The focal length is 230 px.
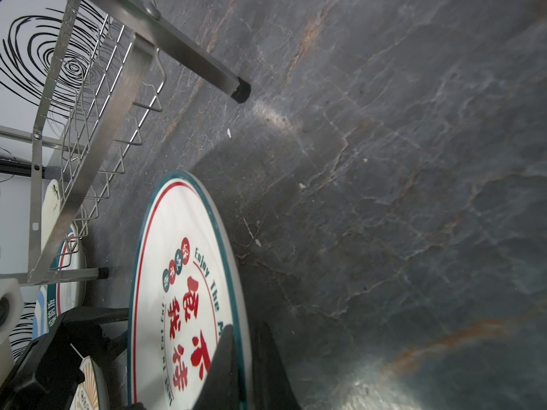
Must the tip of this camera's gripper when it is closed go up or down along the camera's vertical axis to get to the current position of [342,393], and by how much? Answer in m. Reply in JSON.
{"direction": "down", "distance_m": 0.041}

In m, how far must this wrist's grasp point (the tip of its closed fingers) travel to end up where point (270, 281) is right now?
0.06

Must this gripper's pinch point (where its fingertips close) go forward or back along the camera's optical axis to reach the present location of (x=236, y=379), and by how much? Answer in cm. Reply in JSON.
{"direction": "back", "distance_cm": 2.6}

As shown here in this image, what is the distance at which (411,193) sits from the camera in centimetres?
11.7

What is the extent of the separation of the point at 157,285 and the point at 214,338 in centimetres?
9.7

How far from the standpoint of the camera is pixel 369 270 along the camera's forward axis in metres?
0.12

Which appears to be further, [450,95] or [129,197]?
[129,197]

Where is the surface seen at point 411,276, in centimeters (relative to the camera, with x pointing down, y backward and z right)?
(3.0, -11.4, 6.1)

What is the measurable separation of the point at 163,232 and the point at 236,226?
0.207 feet

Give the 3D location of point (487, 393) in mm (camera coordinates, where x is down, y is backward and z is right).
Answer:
(66, -98, 79)

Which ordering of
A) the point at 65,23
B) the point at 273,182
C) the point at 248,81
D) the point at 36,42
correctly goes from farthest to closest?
the point at 36,42 > the point at 65,23 > the point at 248,81 > the point at 273,182

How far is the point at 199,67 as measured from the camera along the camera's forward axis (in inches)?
5.74

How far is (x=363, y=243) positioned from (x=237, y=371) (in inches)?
3.33

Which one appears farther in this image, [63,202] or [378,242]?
[63,202]

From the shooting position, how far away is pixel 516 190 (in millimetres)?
99

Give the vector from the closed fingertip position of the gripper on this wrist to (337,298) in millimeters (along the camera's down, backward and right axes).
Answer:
(-3, -36, 47)

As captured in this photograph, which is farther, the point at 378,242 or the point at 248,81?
the point at 248,81

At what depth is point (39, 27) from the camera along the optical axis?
401 mm

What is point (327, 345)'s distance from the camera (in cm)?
13.0

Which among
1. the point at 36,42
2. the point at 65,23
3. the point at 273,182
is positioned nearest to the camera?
the point at 273,182

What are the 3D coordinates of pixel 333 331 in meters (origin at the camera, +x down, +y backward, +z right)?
(0.064, -0.129, 0.031)

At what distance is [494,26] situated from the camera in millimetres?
107

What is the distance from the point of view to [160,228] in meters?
0.18

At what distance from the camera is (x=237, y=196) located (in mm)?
177

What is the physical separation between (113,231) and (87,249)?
0.11m

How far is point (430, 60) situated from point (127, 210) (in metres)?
0.32

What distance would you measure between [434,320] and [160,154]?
0.861ft
